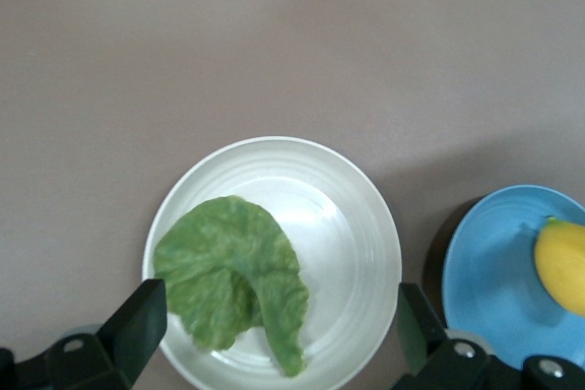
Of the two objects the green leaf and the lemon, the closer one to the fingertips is the green leaf.
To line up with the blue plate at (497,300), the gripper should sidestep right.
